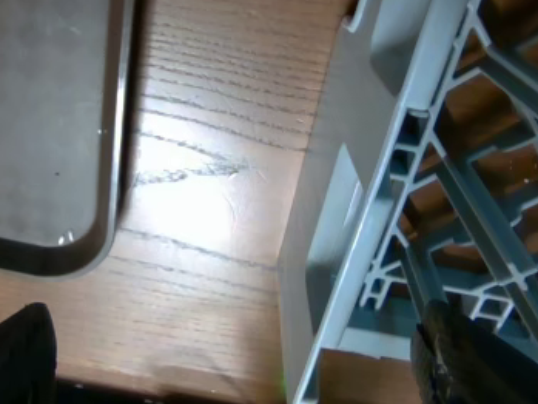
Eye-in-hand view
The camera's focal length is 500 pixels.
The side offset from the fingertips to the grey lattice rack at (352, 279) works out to 4.1 cm to the right.
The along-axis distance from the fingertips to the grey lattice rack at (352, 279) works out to 6.3 cm.
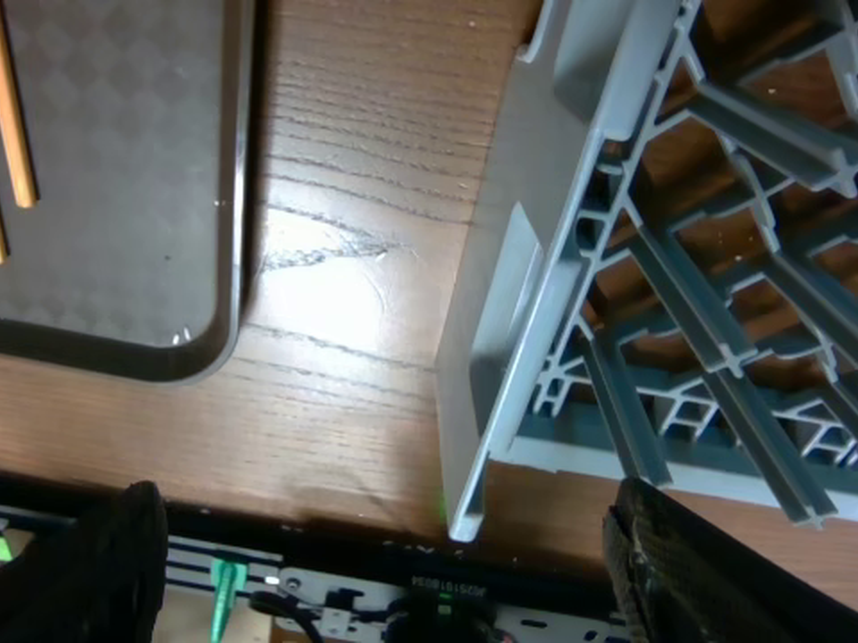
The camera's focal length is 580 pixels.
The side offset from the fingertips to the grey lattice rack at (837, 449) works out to 21.0 cm to the right.
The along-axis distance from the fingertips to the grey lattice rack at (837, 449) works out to 14.5 cm.
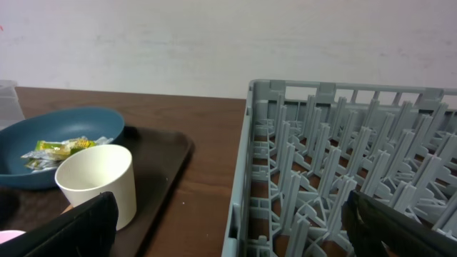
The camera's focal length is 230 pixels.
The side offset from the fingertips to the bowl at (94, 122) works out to 25.7 cm to the left.
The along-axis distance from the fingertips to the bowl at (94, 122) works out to 33.5 cm.
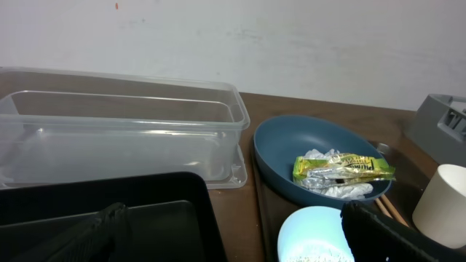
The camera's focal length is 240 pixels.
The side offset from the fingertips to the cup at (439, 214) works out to 24.2 cm to the right.
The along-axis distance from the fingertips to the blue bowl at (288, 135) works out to 31.1 cm.
